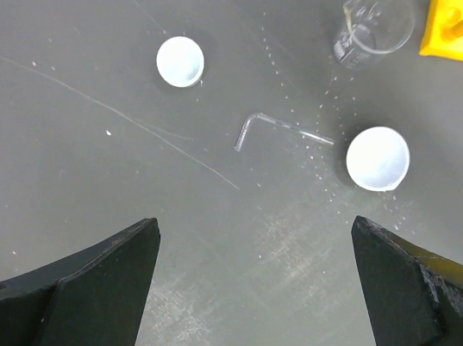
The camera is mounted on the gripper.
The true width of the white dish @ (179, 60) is 45 millimetres.
